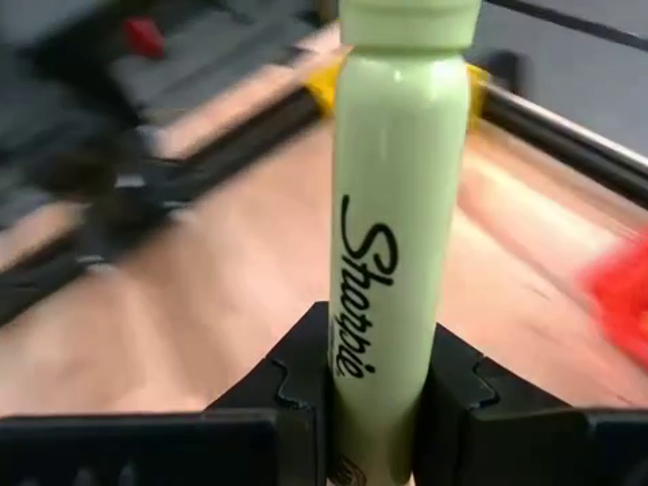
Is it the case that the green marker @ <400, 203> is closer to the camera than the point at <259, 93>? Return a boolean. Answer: True
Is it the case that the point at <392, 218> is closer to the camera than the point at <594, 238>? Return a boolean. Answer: True
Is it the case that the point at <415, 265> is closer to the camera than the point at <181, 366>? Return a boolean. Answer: True
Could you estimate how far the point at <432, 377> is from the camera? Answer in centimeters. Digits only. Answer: 7.1
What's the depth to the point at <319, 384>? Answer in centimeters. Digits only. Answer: 6.7
